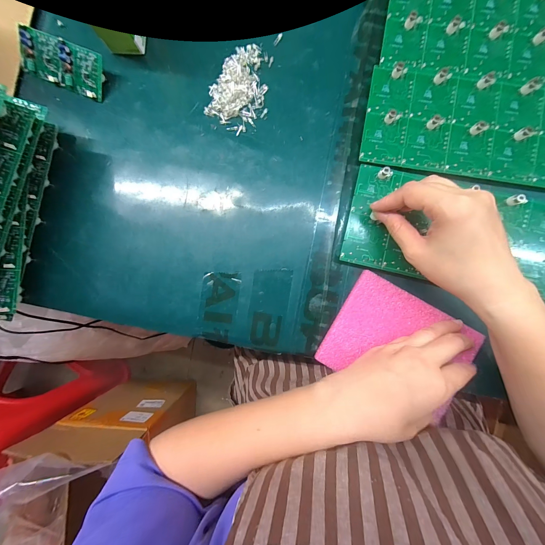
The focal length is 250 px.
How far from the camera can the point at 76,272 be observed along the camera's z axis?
278 millimetres

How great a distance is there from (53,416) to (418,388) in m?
0.98

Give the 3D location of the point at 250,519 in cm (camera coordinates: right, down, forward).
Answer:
(-1.5, 16.6, 16.7)

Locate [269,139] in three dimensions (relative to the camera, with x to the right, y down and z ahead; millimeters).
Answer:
(-4, -152, 283)

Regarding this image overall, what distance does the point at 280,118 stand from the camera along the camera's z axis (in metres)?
0.28

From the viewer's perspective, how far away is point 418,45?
27.1 centimetres

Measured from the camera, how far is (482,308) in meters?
0.20

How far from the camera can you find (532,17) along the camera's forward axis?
0.871 ft

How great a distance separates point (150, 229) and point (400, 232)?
0.26 m

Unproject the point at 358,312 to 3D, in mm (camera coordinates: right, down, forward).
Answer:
(92, 42, 264)

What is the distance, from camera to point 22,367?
994 mm

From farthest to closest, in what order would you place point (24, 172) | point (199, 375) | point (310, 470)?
point (199, 375), point (24, 172), point (310, 470)

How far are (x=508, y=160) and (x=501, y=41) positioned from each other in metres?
0.13

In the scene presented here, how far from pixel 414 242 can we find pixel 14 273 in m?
0.40

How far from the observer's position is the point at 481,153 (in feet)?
0.87

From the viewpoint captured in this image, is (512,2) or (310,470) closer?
(310,470)

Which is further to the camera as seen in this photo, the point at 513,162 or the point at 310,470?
the point at 513,162

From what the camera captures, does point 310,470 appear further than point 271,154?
No

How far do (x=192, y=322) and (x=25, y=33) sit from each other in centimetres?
37.0

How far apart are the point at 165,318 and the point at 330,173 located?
0.25 metres

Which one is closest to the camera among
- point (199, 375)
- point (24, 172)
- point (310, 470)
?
point (310, 470)

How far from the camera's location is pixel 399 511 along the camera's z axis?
0.17 m

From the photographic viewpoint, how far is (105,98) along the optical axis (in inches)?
11.41
